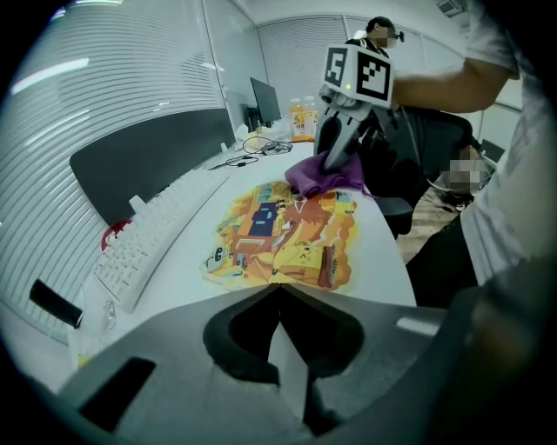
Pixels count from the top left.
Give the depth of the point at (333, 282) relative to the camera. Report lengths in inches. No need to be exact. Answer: 4 inches
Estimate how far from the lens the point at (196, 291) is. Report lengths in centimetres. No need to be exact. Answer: 12 centimetres
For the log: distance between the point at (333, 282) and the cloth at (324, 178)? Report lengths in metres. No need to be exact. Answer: 0.17 metres
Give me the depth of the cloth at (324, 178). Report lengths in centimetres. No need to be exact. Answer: 22 centimetres
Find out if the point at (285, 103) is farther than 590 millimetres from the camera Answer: yes
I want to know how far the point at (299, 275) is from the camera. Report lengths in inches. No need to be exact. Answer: 5 inches
